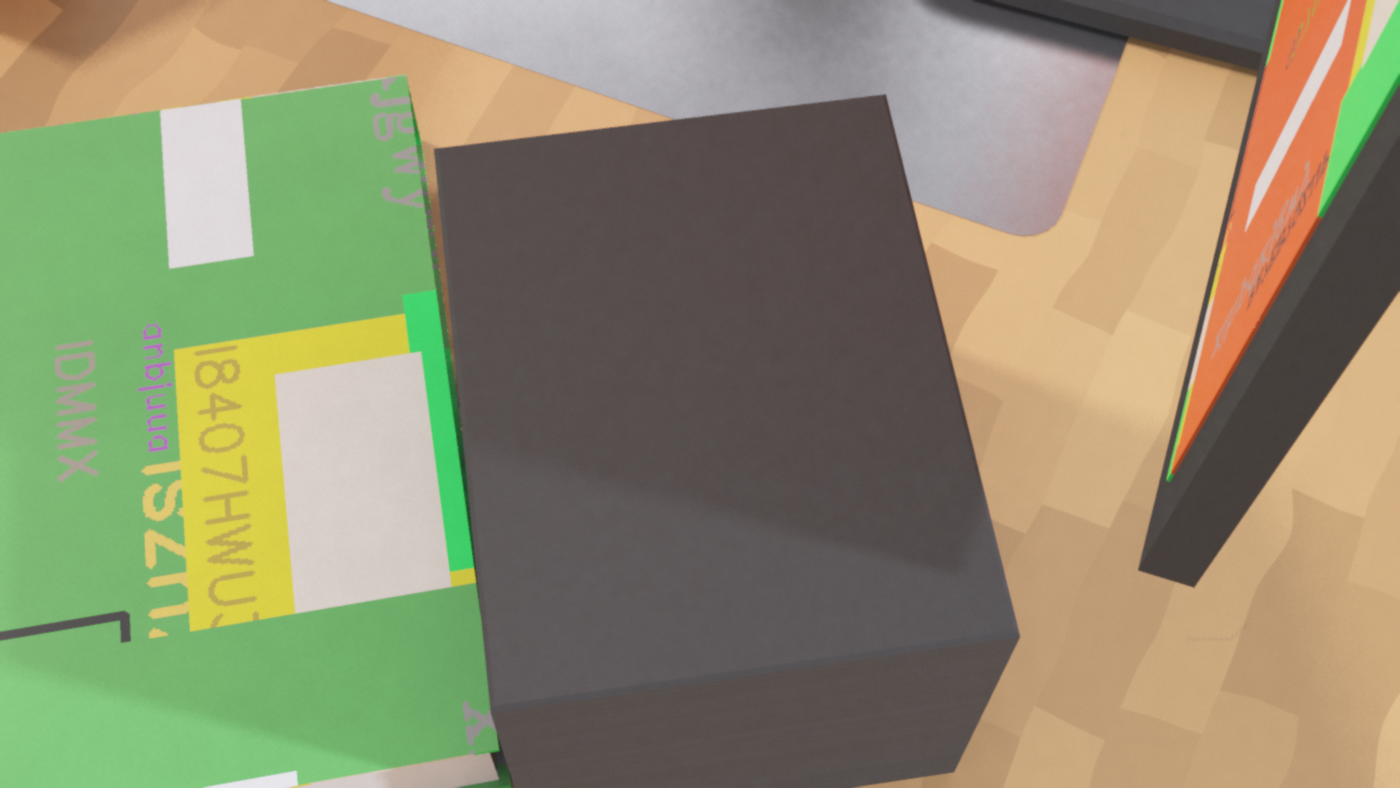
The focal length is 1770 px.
[request] Is the surface at column 266, row 403 in front of the box seen at column 717, row 456, as seen from the camera? (yes/no)
[reply] No
[request] From where this photo was taken, how far away is the surface at column 9, row 659? Answer in mm.
[reply] About 311mm
[request] What's the range from the camera to the surface at column 90, row 604? Answer in mm.
[reply] About 316mm
[request] Is the camera more than 500mm away from the surface at column 631, row 294? (yes/no)
[reply] No
